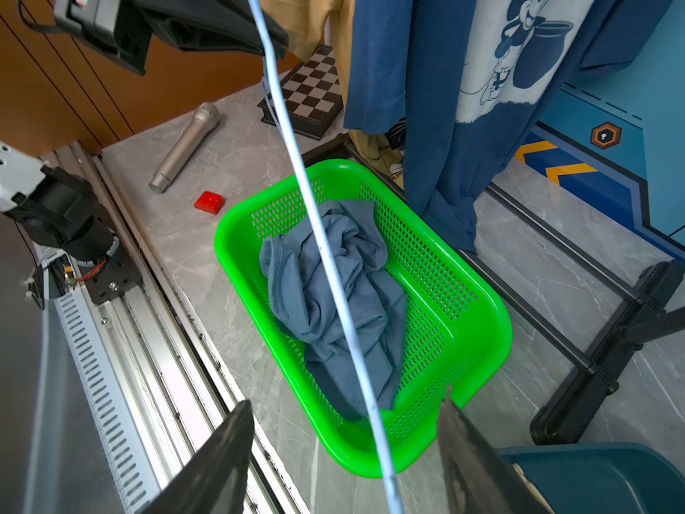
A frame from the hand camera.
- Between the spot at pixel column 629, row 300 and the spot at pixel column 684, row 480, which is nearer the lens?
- The spot at pixel column 684, row 480.
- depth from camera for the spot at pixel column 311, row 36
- 328 mm.
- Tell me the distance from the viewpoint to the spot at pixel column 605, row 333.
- 439 mm.
